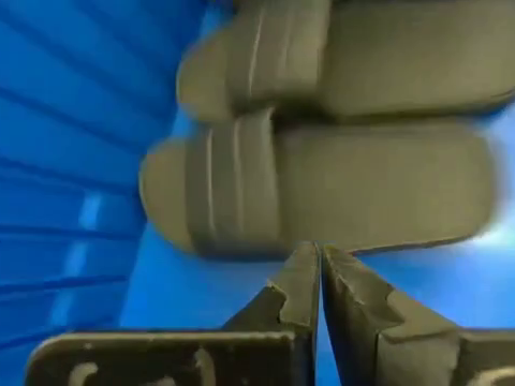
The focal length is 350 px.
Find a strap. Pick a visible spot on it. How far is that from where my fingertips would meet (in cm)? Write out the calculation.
Where the fingertips would meet: pixel (319, 256), depth ≈ 11.0 cm
Strap: pixel (233, 198), depth ≈ 19.9 cm
Forward = object depth - fingertip depth = 19.9 - 11.0 = 8.9 cm
Right of the fingertips ≈ -4.1 cm
Down from the fingertips ≈ -1.8 cm
Distance = sqrt(forward^2 + right^2 + down^2) = sqrt(8.9^2 + (-4.1)^2 + (-1.8)^2) = 10.0 cm
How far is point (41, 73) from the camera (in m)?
0.17
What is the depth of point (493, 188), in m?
0.20
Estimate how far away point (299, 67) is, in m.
0.19
